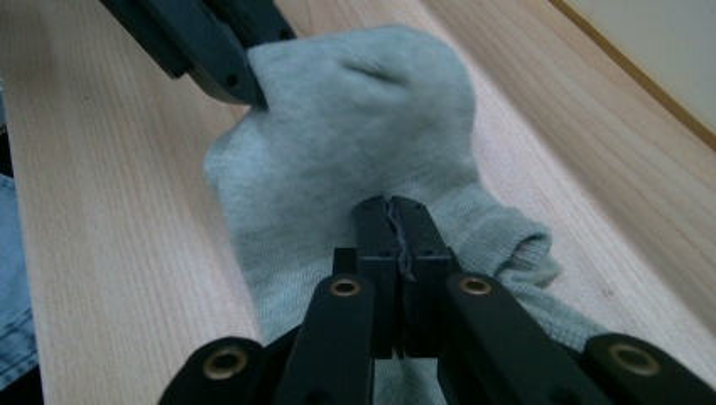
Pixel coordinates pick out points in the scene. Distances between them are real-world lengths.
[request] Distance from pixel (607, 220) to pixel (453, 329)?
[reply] 3.1 inches.
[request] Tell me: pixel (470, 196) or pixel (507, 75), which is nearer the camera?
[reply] Pixel (470, 196).
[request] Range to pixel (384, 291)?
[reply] 2.8 inches.
